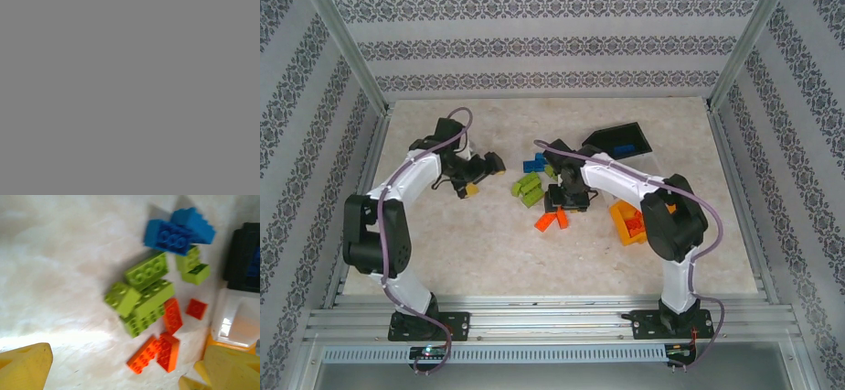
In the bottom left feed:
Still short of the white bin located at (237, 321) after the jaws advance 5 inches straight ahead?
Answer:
yes
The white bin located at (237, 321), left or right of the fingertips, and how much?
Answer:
28.7 centimetres to the right
